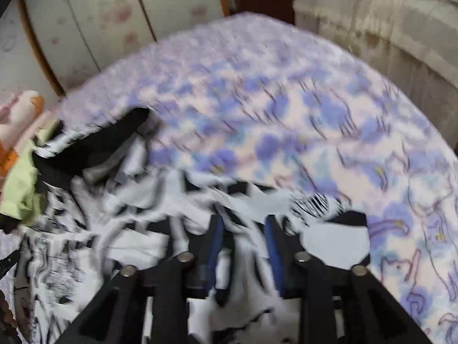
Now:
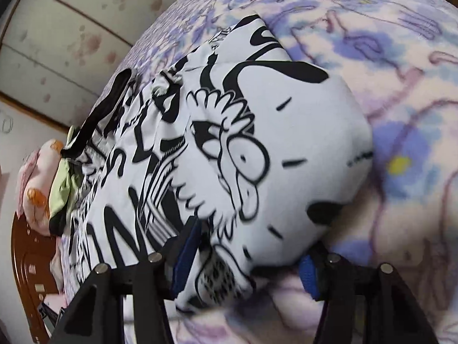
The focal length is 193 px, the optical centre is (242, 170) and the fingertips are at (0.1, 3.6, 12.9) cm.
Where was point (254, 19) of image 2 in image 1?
[363, 225]
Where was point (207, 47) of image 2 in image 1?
[286, 203]
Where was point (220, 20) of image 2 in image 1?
[310, 160]
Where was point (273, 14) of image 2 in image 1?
[375, 217]
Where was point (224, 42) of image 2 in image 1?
[317, 229]
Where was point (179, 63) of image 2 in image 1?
[233, 186]
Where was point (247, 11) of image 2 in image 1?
[349, 181]
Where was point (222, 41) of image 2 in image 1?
[315, 224]
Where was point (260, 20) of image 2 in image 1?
[367, 231]
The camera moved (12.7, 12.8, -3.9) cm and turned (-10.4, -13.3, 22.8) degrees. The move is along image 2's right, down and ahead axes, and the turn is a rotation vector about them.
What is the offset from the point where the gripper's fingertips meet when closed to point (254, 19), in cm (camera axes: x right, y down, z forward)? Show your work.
In image 1: (363, 225)
Lens distortion: too large to triangulate
Estimated depth ~ 15.3 cm
Right of the camera ~ 1.2 cm
Down from the camera ~ -15.5 cm
From the fingertips = (right, down, depth) - fingertips = (1.2, -15.5, 15.3) - (0.1, 3.6, 12.9) = (1.1, -19.1, 2.4) cm
If I closed now, would that point be between the fingertips? no
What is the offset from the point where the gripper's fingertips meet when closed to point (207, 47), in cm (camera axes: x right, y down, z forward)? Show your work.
In image 1: (286, 203)
Lens distortion: large, but it has little effect on this depth
Without the rotation = (286, 203) rotated by (10.4, 13.3, -22.8) degrees = (339, 139)
Disparity in x = 339 - 207 = 132 px
Pixels from centre = 339 - 242 = 97 px
Depth = (focal length * move right - pixels from centre * move ahead) / disparity = (193 * 12.7 - 97 * (-3.9)) / 132 = (2451.1 - (-378.3)) / 132 = 2829.4 / 132 = 21.4 cm
Right of the camera ~ -4.7 cm
Down from the camera ~ -16.3 cm
From the fingertips = (right, down, depth) - fingertips = (-4.7, -16.3, 21.4) - (0.1, 3.6, 12.9) = (-4.8, -19.9, 8.5) cm
If I closed now, would that point be between the fingertips? no
